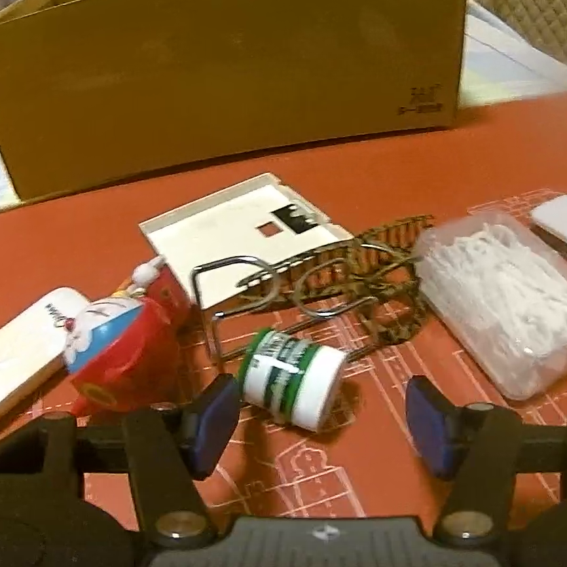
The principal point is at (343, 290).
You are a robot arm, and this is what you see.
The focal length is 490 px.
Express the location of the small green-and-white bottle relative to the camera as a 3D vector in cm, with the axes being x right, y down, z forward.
-1.2, 3.5, 16.4
